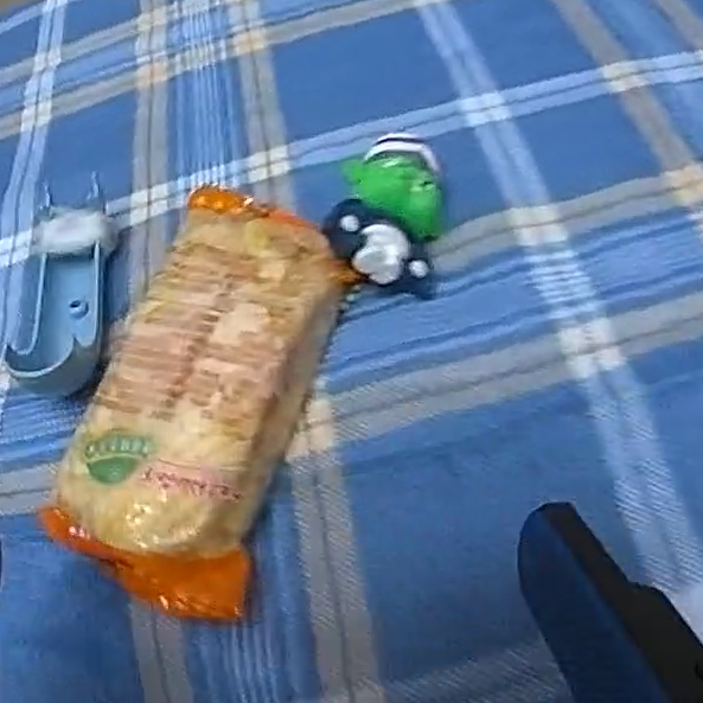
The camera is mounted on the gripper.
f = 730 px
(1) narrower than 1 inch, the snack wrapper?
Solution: no
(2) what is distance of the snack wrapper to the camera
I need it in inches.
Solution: approx. 5.9 inches
